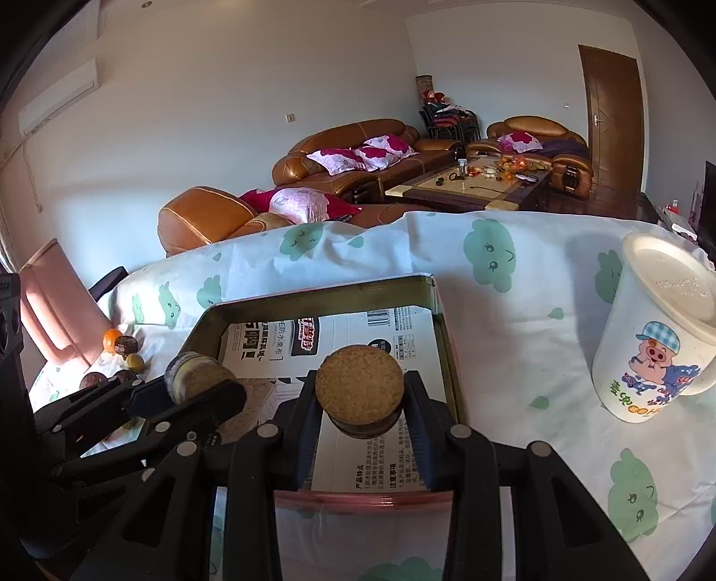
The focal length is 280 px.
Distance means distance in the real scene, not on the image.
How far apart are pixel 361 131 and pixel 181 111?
1930 millimetres

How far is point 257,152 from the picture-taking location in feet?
7.202

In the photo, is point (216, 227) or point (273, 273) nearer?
point (273, 273)

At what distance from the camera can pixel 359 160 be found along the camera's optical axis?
2221mm

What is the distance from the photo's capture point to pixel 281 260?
0.819 feet

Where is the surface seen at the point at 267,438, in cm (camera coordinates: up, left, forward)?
(-4.0, 2.8, 7.3)

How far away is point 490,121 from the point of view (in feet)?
9.887

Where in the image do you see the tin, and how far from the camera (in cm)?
(313, 295), 21.5 cm

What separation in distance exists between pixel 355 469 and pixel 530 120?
405.6 cm

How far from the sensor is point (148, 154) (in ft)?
4.805

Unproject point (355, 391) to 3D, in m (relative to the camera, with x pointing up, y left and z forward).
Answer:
(-0.031, 0.002, 0.100)

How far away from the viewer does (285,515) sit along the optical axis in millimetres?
123

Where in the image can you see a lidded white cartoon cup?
[654,330]

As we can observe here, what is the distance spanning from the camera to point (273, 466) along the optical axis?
2.61 inches

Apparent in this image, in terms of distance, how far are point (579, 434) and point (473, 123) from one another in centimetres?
432.2

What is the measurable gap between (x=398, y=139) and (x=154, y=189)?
2560 millimetres

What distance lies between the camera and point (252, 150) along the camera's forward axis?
2.146 metres

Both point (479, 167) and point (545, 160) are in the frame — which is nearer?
point (479, 167)

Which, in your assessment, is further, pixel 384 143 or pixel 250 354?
pixel 384 143
